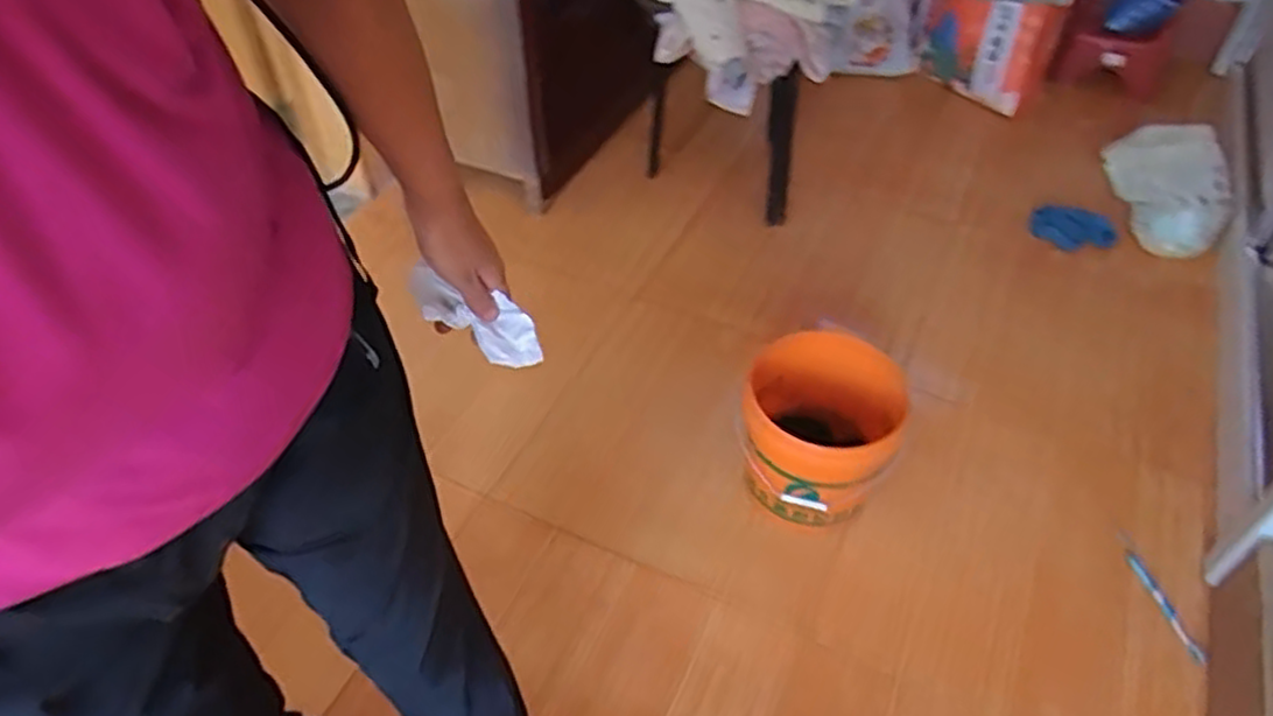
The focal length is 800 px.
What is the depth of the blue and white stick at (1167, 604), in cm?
126.5
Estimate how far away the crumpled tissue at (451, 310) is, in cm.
71.2
